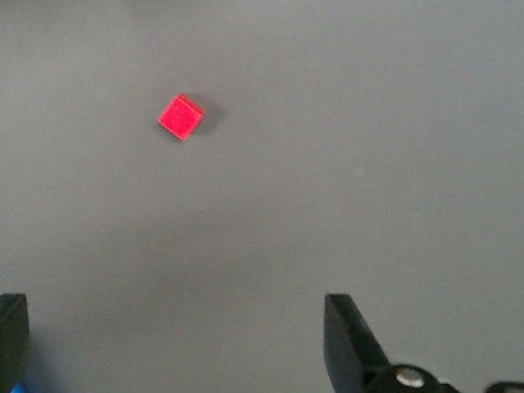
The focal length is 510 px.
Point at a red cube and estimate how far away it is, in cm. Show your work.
Location: (179, 119)
Edge pixels: (170, 130), (193, 102)
Size in the image = sqrt((193 - 170)**2 + (130 - 102)**2) = 36 px
True size ~ 4.3 cm
Depth = focal length * true size / size in the image = 510 * 4.3 / 36 = 60.9 cm
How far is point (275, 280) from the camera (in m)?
0.617
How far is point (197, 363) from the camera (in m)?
0.642
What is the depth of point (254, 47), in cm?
58.0
